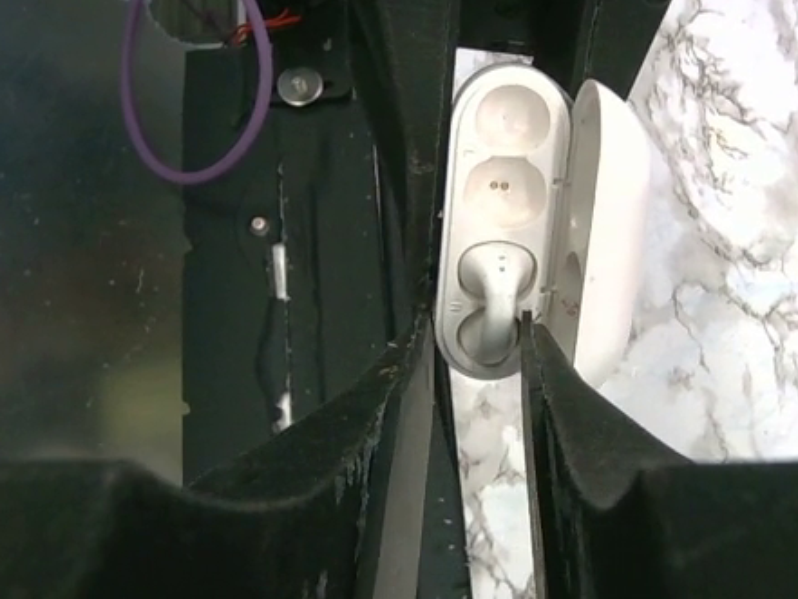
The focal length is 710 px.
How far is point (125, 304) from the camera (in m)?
0.433
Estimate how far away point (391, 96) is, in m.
0.148
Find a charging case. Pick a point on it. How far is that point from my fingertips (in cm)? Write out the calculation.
Where the fingertips would meet: at (477, 336), depth ≈ 14.9 cm
Charging case: at (547, 176), depth ≈ 14.2 cm
Ahead = object depth - fingertip depth = 14.2 - 14.9 = -0.7 cm
Right of the fingertips ≈ 1.4 cm
Down from the fingertips ≈ -3.3 cm
Straight-line distance = sqrt(ahead^2 + right^2 + down^2) = sqrt((-0.7)^2 + 1.4^2 + (-3.3)^2) = 3.7 cm
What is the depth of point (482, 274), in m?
0.142
